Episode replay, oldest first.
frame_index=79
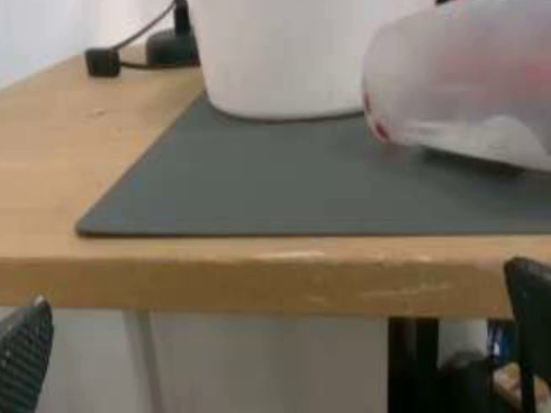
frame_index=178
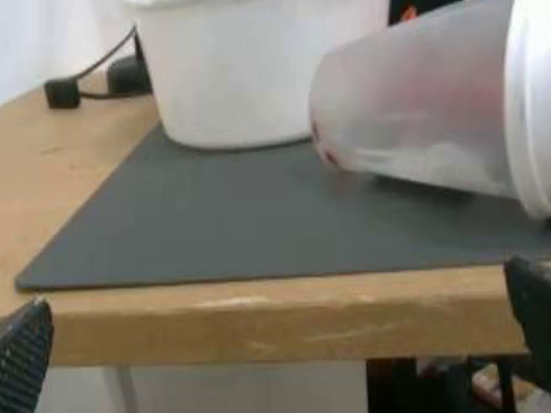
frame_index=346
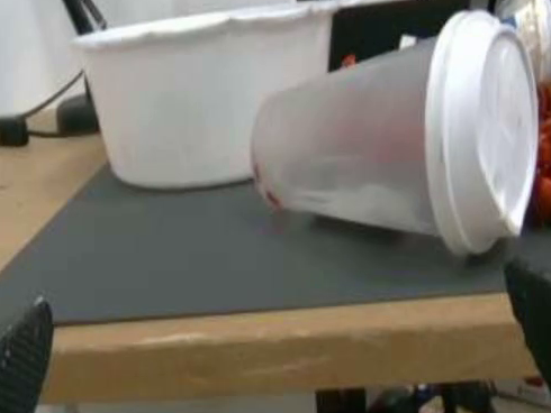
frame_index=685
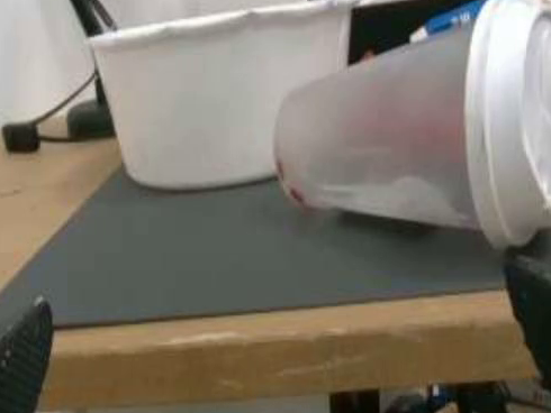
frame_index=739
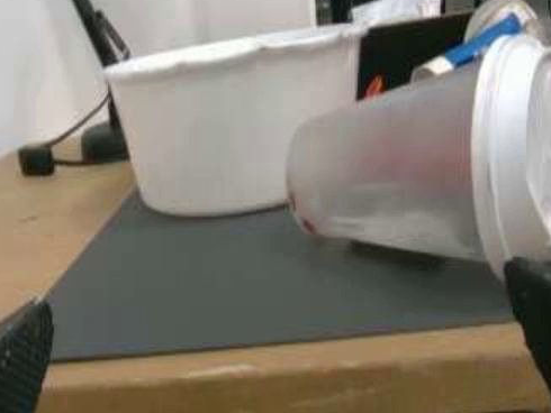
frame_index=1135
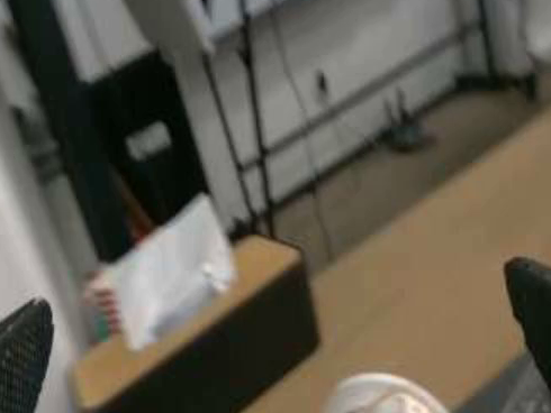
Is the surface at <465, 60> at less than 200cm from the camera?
Nope.
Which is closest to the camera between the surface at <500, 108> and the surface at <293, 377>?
surface at <293, 377>
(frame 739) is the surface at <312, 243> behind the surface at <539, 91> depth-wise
Yep.
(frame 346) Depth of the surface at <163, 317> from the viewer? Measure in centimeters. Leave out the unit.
26.3
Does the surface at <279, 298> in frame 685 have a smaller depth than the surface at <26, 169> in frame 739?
Yep.
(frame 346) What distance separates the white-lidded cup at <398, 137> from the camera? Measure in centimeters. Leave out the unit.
26.3
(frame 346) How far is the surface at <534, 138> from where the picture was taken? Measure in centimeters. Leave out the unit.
29.0
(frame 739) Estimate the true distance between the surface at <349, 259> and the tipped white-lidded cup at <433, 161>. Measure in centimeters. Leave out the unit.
8.0
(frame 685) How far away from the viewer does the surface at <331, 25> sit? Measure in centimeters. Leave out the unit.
39.6
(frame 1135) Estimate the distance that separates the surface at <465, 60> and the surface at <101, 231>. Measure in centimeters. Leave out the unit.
287.4
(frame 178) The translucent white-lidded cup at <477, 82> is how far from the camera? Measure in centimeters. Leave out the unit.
24.6
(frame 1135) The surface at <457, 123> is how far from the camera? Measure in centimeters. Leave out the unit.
293.8
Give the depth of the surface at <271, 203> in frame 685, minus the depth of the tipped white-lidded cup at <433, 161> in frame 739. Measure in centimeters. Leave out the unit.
10.5
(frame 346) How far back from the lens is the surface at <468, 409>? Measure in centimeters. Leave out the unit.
136.0
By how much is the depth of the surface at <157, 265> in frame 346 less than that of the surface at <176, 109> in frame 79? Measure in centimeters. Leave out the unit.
18.8
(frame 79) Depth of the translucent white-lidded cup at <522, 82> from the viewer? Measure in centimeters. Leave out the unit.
26.4
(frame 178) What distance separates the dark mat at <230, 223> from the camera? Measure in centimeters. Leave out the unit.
31.0
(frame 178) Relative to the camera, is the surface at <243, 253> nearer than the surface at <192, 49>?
Yep.
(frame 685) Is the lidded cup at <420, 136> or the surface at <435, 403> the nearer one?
lidded cup at <420, 136>
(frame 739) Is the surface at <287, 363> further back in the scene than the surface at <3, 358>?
Yep.
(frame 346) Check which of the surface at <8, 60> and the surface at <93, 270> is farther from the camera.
surface at <8, 60>
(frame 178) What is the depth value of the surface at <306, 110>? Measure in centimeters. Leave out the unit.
40.0
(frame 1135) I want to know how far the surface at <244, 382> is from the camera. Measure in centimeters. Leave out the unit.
50.1
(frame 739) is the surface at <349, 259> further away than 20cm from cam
Yep.
